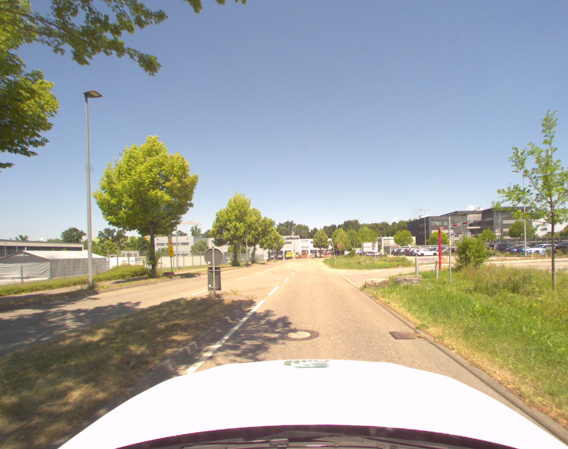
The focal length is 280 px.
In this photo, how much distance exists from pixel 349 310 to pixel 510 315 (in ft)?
11.8

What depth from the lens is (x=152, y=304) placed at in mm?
8887

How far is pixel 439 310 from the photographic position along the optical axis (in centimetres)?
609

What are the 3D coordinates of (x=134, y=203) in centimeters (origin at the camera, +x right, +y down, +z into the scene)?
(-755, -101, 1519)

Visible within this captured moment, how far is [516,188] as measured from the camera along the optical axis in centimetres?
743

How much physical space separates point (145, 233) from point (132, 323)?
12.8 m

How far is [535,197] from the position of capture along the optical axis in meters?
7.03

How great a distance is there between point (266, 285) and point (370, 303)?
6620mm

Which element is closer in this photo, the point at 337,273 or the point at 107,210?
the point at 107,210

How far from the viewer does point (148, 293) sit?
1178 cm

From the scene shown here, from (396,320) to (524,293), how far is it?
4.11 metres

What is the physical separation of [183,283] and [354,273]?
13075mm

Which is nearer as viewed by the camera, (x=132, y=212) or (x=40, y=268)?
(x=132, y=212)

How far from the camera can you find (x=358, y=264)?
28.4m

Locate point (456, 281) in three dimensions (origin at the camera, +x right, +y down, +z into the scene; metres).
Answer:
(6.88, 2.22, 10.65)

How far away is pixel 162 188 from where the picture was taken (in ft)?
56.1

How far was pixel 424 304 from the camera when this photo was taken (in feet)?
22.9

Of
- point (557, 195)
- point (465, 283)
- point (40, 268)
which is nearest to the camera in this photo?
point (557, 195)

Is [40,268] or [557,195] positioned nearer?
[557,195]

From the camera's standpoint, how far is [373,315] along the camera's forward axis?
6.62m

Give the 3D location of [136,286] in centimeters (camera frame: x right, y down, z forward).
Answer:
(-707, 299, 1394)

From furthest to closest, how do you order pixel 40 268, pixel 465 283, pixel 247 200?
1. pixel 40 268
2. pixel 247 200
3. pixel 465 283

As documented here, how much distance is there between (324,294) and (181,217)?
12.6 metres
